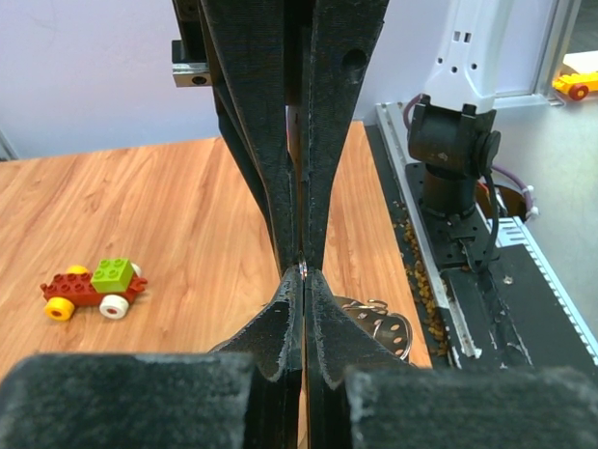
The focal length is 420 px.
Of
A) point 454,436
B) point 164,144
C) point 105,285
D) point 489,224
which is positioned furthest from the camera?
point 164,144

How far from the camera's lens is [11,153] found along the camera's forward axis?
2.712ft

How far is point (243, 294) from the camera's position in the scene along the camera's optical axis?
46.4 cm

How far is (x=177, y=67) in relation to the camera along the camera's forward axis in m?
0.166

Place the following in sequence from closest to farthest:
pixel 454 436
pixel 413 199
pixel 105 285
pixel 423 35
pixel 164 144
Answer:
pixel 454 436, pixel 105 285, pixel 413 199, pixel 423 35, pixel 164 144

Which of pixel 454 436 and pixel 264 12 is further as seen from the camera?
pixel 264 12

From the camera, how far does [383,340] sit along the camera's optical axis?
0.397 m

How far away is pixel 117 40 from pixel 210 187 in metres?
0.307

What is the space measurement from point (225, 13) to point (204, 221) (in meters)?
0.481

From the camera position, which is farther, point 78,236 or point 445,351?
point 78,236

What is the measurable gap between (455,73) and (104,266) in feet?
1.357

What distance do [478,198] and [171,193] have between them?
1.436 feet

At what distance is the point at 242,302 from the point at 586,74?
70.6 centimetres

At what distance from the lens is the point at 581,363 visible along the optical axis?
35.3cm

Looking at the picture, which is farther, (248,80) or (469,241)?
(469,241)

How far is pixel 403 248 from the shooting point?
1.679 feet

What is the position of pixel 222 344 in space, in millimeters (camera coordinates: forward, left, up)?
(408, 75, -117)

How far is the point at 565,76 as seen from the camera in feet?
2.344

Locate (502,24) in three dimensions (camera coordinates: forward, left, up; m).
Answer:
(0.377, -0.187, 0.184)

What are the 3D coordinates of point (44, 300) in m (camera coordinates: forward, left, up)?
(0.493, 0.298, -0.090)

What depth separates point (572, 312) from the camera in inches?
15.48

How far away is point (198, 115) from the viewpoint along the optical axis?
2.558 feet

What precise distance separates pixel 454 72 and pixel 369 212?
202 mm
